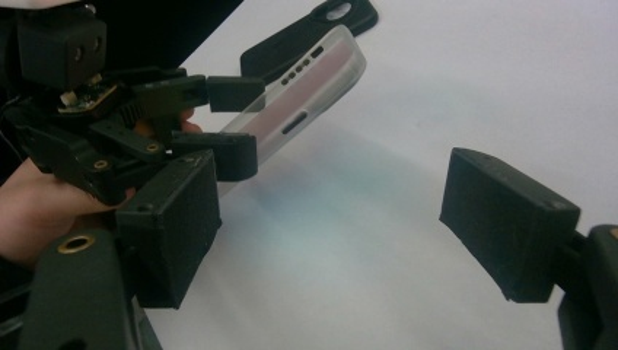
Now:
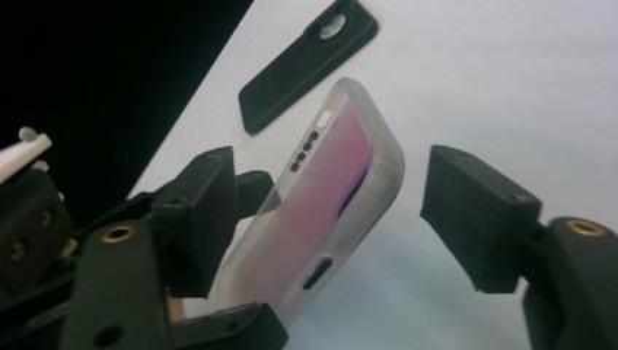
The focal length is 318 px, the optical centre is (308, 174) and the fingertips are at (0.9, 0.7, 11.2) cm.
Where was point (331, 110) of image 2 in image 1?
[325, 46]
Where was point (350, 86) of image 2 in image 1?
[346, 32]
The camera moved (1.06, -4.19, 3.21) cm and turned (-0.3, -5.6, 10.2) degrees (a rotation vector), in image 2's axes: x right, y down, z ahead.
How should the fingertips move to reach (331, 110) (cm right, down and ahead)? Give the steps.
In image 1: (325, 46)
Lens distortion: small
Without the rotation = (325, 46) rotated by (0.3, 5.6, -10.2) degrees = (333, 39)
Parallax in y = 39 - 110 = -71 px
Pixels from centre = 39 - 174 = -135 px
Depth = (focal length · move down - pixels from centre · move ahead) / parallax = (318 · (-4.19) - (-135) · 3.21) / (-71) = (-1332.42 - (-433.35)) / (-71) = -899.07 / (-71) = 12.7 cm
Right of the camera = (x - centre x) · depth / focal length = (331 - 308) · 12.7 / 318 = 0.9 cm
Down from the camera = (y - centre y) · depth / focal length = (110 - 174) · 12.7 / 318 = -2.6 cm
From the fingertips = (right, down, depth) - fingertips = (0.9, -2.6, 12.7) - (0.9, 0.7, 11.2) = (0.0, -3.3, 1.5) cm
If I closed now, would that point be between the fingertips? no
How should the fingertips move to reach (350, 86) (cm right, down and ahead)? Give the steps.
In image 1: (346, 32)
Lens distortion: small
Without the rotation = (346, 32) rotated by (0.3, 5.6, -10.2) degrees = (351, 21)
Parallax in y = 21 - 86 = -65 px
Pixels from centre = 21 - 174 = -153 px
Depth = (focal length · move down - pixels from centre · move ahead) / parallax = (318 · (-4.19) - (-153) · 3.21) / (-65) = (-1332.42 - (-491.13)) / (-65) = -841.29 / (-65) = 12.9 cm
Right of the camera = (x - centre x) · depth / focal length = (350 - 308) · 12.9 / 318 = 1.7 cm
Down from the camera = (y - centre y) · depth / focal length = (86 - 174) · 12.9 / 318 = -3.6 cm
From the fingertips = (right, down, depth) - fingertips = (1.7, -3.6, 12.9) - (0.9, 0.7, 11.2) = (0.8, -4.3, 1.7) cm
If I closed now, would that point be between the fingertips? no
